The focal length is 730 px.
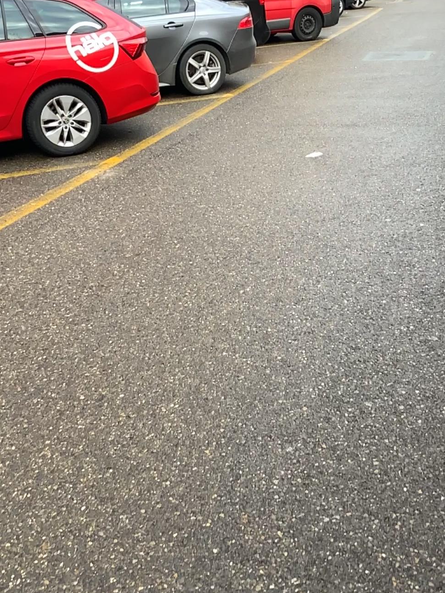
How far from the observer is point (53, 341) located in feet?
10.8

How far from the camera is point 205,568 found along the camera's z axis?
2035 millimetres

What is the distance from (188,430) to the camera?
103 inches

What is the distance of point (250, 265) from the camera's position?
396 cm

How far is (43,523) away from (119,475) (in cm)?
28

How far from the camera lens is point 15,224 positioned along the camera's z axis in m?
4.81

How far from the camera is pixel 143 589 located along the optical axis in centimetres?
198

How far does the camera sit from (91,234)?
4560 millimetres

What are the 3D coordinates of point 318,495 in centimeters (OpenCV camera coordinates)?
(29, 60, 226)

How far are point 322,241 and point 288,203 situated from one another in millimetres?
699

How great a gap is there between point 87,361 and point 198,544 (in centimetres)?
118

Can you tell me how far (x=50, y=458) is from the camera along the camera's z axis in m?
2.51

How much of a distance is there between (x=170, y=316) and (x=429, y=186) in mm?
2348

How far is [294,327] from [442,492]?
118cm

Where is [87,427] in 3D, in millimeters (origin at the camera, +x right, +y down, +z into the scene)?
(-474, 460, 2660)

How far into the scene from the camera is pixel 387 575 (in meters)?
1.96

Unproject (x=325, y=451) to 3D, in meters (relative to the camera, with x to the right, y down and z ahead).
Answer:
(0.34, 0.51, 2.46)
